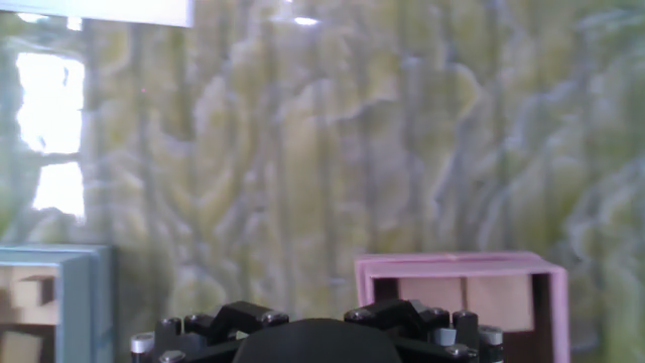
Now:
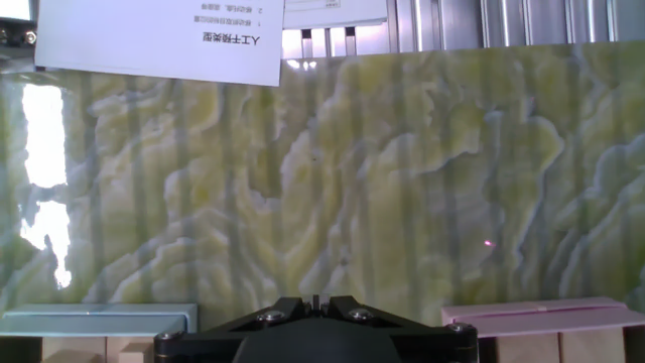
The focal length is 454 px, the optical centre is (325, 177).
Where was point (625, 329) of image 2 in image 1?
[532, 276]
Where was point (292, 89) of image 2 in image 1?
[205, 30]
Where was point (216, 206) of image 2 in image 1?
[129, 149]
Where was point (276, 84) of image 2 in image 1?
[187, 24]
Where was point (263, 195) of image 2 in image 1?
[176, 138]
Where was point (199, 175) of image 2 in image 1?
[112, 118]
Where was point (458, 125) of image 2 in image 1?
[376, 71]
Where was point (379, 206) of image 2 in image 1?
[294, 152]
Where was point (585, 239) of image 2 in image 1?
[505, 191]
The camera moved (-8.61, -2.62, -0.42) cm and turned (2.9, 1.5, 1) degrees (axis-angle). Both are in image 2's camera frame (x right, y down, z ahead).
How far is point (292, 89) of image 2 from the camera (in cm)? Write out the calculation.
Same point in image 1: (205, 30)
Lens distortion: small
Corrected for the turn = (205, 30) rotated by (-2.9, -1.5, -1) degrees = (192, 56)
Disparity in x = 192 - 292 = -100 px
Pixels from centre = 192 - 325 = -133 px
Depth = (focal length * move right - pixels from centre * move ahead) / disparity = (454 * (-8.61) - (-133) * (-0.42)) / (-100) = (-3908.94 - 55.86) / (-100) = -3964.8 / (-100) = 39.6 cm
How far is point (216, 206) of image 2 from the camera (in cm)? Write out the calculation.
Same point in image 1: (129, 149)
Lens distortion: small
Corrected for the turn = (129, 149) rotated by (-2.9, -1.5, -1) degrees = (115, 175)
Disparity in x = 115 - 216 = -101 px
Pixels from centre = 115 - 325 = -210 px
Depth = (focal length * move right - pixels from centre * move ahead) / disparity = (454 * (-8.61) - (-210) * (-0.42)) / (-101) = (-3908.94 - 88.2) / (-101) = -3997.14 / (-101) = 39.6 cm
